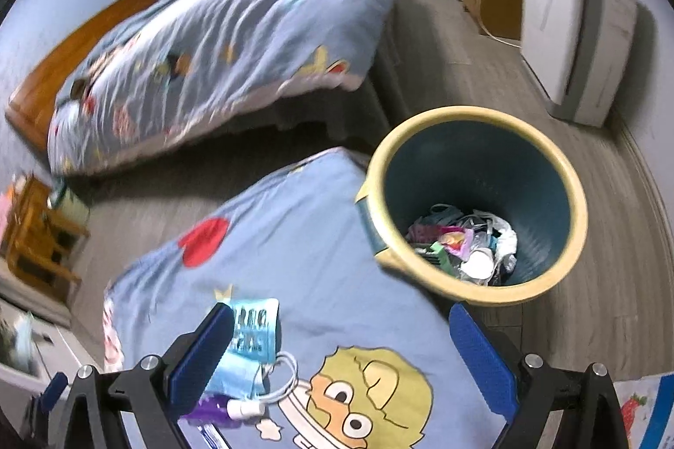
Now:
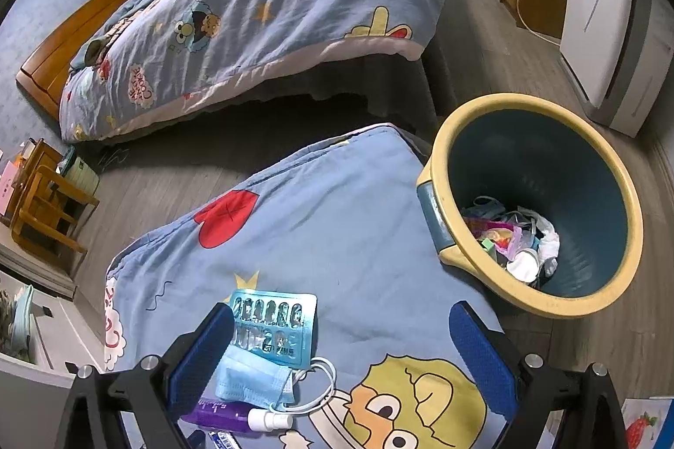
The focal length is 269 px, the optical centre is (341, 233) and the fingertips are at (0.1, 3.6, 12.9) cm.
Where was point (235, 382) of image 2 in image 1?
[216, 377]
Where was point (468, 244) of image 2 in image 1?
[399, 248]
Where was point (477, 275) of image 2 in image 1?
[407, 273]
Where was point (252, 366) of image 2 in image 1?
[229, 363]
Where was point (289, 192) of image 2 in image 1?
[255, 216]
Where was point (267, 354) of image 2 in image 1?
[240, 352]
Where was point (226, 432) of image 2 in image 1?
[210, 423]
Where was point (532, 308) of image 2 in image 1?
[474, 301]
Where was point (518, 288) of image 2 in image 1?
[459, 284]
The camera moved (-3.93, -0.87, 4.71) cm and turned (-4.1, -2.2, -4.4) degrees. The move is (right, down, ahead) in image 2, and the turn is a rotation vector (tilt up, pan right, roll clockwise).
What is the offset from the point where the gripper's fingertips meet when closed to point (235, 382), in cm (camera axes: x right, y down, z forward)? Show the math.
Match in image 1: (216, 377)
Lens distortion: too large to triangulate
Depth by eye ≈ 19.7 cm
Right of the camera ≈ -9.3 cm
Down from the camera ≈ 13.2 cm
From the fingertips = (right, down, depth) − fingertips = (-9.3, 13.2, 19.7) − (0.1, 3.6, 12.9) = (-9.4, 9.6, 6.8) cm
Would closing now pinch that exact spot? no
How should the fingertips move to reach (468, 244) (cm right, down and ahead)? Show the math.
Match in image 1: (399, 248)
Lens distortion: too large to triangulate
Depth by eye ≈ 19.4 cm
Right of the camera ≈ 10.0 cm
Down from the camera ≈ 0.9 cm
From the fingertips = (right, down, depth) − fingertips = (10.0, 0.9, 19.4) − (0.1, 3.6, 12.9) = (9.9, -2.7, 6.5) cm
Would closing now pinch that exact spot? no
